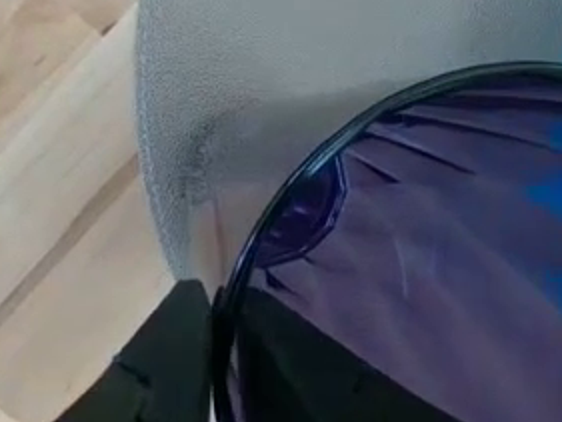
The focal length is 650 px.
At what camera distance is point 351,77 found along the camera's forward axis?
22.5 centimetres

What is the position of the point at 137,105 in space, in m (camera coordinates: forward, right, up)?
(0.208, -0.048, 0.035)

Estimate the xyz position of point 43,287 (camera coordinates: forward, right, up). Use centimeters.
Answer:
(21.3, -8.2, -2.6)

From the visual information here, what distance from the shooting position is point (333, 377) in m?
0.07

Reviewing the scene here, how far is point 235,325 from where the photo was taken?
0.10m

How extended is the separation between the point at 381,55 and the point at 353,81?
0.042ft

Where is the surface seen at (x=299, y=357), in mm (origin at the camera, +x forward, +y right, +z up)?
(80, 2, -18)

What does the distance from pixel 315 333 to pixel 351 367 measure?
11 mm

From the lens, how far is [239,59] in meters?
0.21

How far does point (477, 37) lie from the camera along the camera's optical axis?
0.766 feet

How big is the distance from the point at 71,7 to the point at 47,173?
0.05 meters

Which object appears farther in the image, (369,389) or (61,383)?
(61,383)

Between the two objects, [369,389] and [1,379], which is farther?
[1,379]

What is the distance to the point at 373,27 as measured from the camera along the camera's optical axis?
223 millimetres

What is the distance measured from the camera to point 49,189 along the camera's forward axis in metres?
0.21

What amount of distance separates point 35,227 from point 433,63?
0.480 ft

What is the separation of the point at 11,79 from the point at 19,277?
0.219ft

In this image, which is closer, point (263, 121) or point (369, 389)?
point (369, 389)

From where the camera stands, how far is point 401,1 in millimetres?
223

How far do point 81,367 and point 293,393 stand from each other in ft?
0.56

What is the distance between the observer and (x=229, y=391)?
9.5 centimetres
